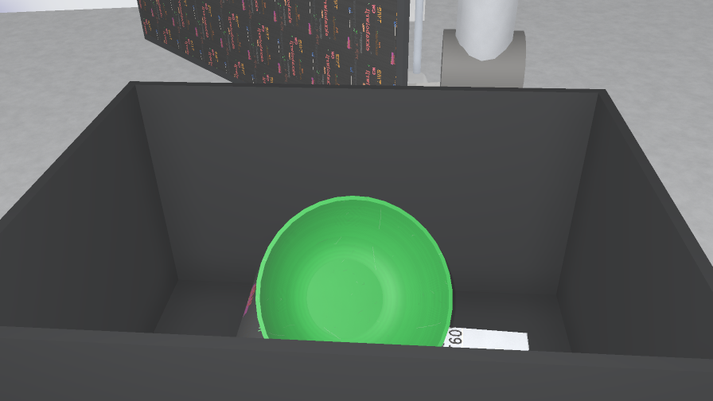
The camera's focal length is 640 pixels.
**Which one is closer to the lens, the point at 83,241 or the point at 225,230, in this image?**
the point at 83,241

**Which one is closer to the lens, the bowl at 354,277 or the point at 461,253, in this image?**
the bowl at 354,277

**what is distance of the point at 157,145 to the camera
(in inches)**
22.7 inches

